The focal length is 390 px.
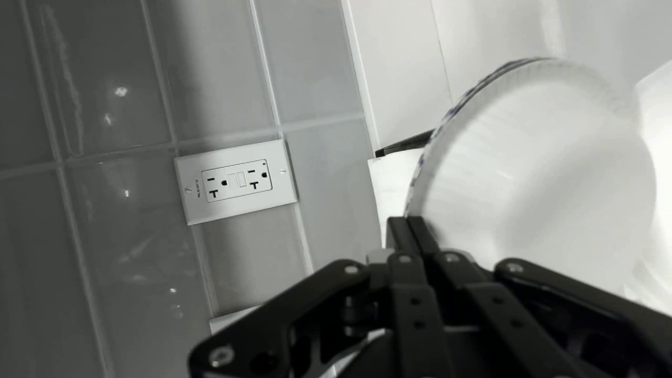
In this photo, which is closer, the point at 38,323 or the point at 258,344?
the point at 258,344

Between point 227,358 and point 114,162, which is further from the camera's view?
point 114,162

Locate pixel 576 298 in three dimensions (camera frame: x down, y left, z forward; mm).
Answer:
(29, -64, 104)

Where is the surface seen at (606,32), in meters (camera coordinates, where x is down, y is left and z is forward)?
(-0.114, -0.192, 0.277)

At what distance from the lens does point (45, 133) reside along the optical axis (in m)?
0.362

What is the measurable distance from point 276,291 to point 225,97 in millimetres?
212

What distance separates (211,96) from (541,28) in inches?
12.33

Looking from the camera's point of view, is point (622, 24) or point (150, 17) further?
point (150, 17)

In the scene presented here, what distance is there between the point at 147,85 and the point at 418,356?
397 millimetres

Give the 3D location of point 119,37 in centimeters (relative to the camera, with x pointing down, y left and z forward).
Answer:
(-15.2, 21.6, 38.1)

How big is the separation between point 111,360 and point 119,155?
19.8 cm

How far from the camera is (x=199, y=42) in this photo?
15.74 inches

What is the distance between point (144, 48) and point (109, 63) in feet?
0.120

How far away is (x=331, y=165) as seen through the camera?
0.428m

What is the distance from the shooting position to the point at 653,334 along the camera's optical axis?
0.091 metres

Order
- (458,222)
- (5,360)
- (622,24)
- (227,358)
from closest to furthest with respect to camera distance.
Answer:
(227,358) < (458,222) < (622,24) < (5,360)

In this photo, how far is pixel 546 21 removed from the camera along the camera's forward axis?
0.319 metres

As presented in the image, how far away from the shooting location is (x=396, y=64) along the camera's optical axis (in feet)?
1.398

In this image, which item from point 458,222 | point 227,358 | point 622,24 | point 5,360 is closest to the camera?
point 227,358

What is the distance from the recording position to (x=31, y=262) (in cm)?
35.6

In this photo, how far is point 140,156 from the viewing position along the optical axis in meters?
0.382

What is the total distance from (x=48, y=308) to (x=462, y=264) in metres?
0.398

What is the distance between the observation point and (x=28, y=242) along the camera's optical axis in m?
0.356
